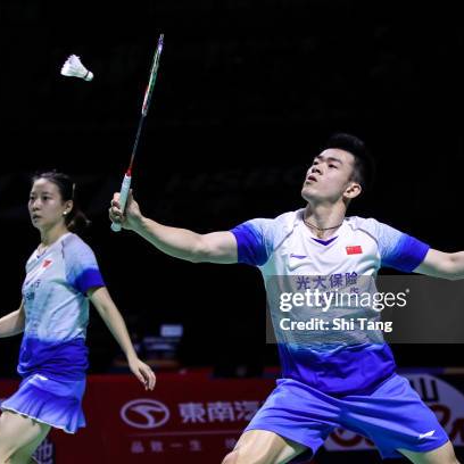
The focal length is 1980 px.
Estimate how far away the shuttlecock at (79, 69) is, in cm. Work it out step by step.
Opposite edges: (60, 69), (93, 76)
Real size ≈ 13.2 cm
Size in the image = √((93 - 60)² + (76 - 69)²) = 34 px
Distance = focal length × real size / size in the image = 1980 × 13.2 / 34 = 768.7 cm
